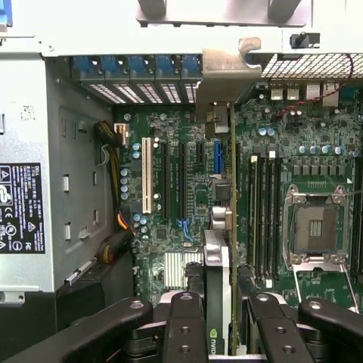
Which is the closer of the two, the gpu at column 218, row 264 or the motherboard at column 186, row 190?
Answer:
gpu
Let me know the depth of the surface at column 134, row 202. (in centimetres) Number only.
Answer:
35.3
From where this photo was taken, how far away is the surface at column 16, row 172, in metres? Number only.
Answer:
0.214
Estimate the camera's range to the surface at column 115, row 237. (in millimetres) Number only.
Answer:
296
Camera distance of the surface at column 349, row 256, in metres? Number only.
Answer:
0.340
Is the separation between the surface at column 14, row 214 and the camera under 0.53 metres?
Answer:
Yes
